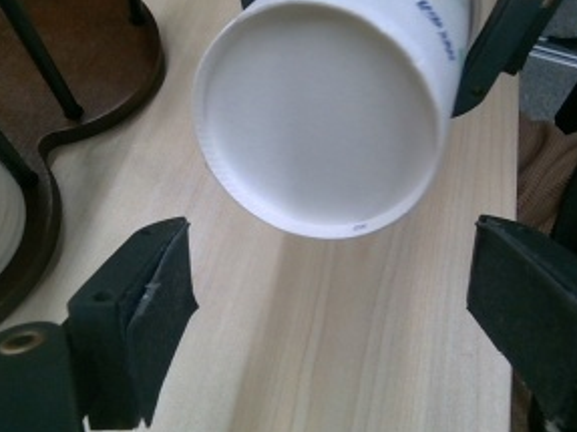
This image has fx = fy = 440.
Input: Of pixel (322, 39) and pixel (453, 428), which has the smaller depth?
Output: pixel (322, 39)
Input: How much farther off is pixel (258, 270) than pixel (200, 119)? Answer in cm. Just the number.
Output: 9.1
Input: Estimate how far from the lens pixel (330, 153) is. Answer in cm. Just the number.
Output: 9.5
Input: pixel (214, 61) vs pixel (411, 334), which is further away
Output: pixel (411, 334)
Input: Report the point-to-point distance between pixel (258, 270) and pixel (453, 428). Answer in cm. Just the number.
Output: 10.0
